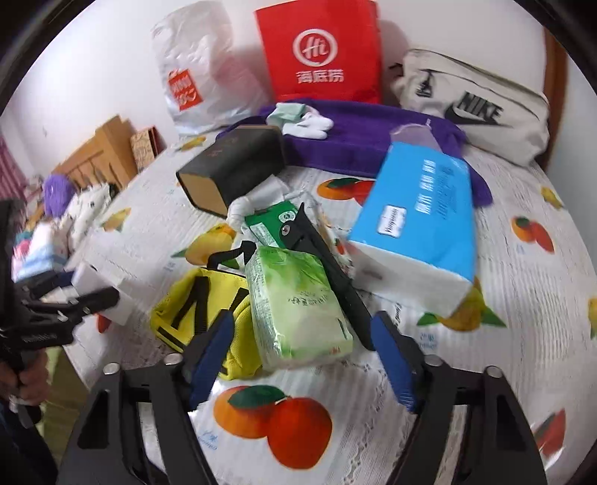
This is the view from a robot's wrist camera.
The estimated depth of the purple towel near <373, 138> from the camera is 33 centimeters.
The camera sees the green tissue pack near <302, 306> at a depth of 12 centimeters.
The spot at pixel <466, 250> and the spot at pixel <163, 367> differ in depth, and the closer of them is the spot at pixel <163, 367>.
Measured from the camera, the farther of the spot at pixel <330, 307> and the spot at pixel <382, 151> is the spot at pixel <382, 151>.
